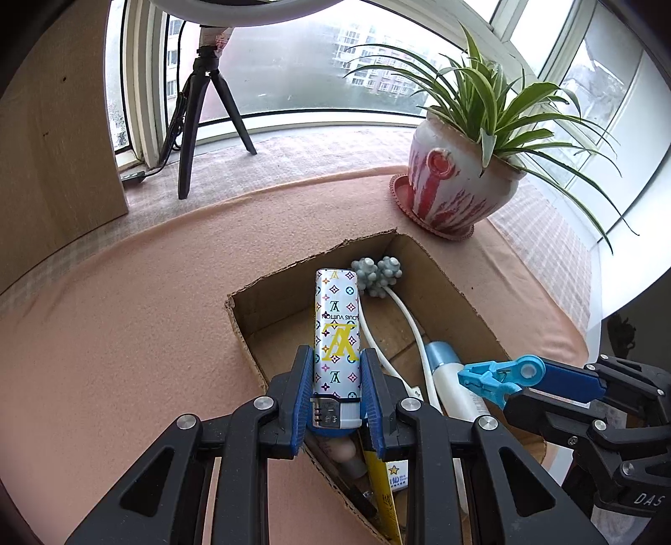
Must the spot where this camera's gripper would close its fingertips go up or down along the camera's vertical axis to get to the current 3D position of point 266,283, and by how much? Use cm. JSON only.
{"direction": "up", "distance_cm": 3.7}

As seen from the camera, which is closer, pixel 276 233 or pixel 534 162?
pixel 276 233

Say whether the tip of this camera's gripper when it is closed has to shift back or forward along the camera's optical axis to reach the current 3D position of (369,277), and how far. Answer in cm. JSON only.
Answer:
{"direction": "forward", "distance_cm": 8.1}

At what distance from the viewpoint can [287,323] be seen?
218 millimetres

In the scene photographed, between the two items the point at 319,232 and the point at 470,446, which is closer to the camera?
the point at 470,446

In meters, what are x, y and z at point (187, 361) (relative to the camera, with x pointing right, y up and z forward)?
(-0.124, -0.062, 0.182)

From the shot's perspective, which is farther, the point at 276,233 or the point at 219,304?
the point at 276,233

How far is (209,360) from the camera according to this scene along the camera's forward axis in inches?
7.38

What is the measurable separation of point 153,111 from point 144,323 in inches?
11.87

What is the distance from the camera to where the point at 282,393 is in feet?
0.29

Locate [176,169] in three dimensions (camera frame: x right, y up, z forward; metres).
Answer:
(-0.242, 0.175, 0.306)

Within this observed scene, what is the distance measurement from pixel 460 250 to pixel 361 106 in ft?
1.45

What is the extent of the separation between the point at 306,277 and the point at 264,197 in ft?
0.54

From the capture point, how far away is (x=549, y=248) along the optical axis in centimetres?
47.8

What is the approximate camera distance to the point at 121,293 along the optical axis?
0.19 metres

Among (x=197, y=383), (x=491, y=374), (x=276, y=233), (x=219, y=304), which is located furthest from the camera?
(x=276, y=233)

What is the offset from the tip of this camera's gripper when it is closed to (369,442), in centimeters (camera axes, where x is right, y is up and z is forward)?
(2.2, -7.0, 1.9)

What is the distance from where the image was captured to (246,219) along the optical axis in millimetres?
277

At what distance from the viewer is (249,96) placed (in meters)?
0.36

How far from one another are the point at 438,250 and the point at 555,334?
0.26m

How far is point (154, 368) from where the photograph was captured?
168 mm

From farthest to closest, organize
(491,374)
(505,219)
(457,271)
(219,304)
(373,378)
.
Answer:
(505,219) → (457,271) → (219,304) → (491,374) → (373,378)

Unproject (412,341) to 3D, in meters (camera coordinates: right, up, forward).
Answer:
(0.073, -0.054, 0.238)

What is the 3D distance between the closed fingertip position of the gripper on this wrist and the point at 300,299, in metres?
0.09

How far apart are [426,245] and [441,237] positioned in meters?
0.04

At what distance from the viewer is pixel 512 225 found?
460mm

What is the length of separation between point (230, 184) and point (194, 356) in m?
0.23
